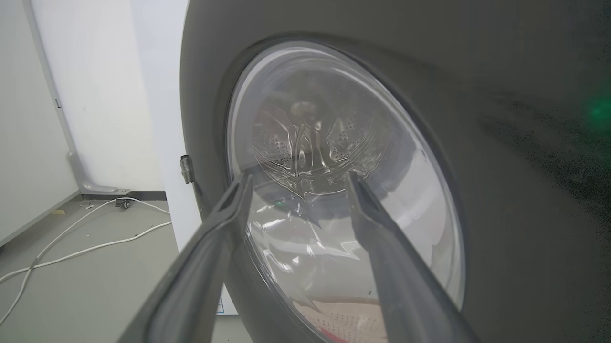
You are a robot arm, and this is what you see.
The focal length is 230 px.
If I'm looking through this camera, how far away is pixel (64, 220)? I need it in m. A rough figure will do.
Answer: 0.96 m, roughly.
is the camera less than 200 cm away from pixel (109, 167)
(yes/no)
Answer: yes
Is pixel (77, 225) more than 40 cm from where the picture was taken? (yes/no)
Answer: yes
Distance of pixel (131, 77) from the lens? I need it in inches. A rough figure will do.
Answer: Maybe 35 in.
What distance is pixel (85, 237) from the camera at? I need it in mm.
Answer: 886 mm or so.
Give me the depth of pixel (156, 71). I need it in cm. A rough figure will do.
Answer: Around 35 cm.
